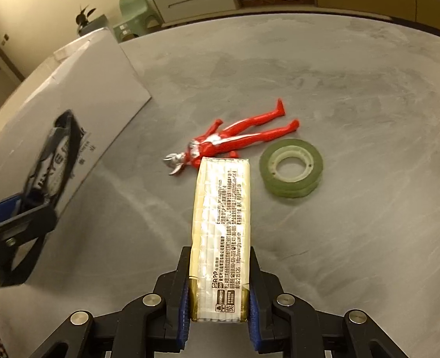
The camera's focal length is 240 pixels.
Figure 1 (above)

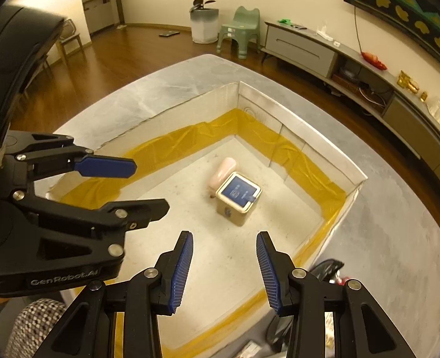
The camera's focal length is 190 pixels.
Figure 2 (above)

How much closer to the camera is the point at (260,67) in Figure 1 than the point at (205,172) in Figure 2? 4.6 cm.
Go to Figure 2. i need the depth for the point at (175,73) Around 52.7 cm.
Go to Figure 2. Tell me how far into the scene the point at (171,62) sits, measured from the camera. Around 160.6 cm.
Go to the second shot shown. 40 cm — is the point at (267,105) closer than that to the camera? Yes.
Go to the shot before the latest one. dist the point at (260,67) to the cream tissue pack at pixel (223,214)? Around 23.8 cm.
